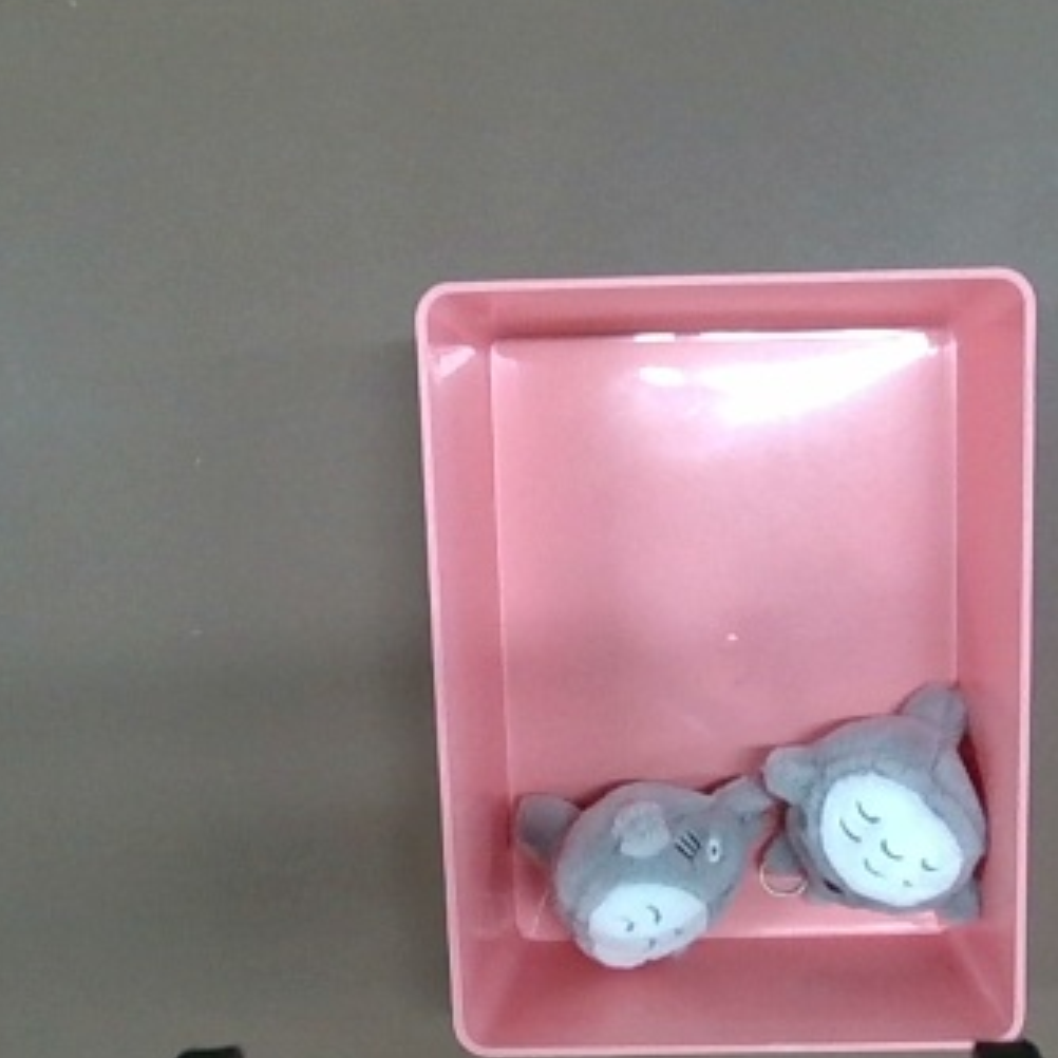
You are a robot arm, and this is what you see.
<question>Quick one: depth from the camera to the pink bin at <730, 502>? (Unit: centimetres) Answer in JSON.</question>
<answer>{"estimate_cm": 58.4}</answer>
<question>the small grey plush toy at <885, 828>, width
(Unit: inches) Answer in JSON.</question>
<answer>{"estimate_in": 3.3}</answer>
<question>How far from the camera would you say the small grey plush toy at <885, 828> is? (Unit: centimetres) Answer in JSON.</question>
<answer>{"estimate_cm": 53.1}</answer>
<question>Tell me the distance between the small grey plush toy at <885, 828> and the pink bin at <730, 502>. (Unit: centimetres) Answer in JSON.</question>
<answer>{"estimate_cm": 16.9}</answer>
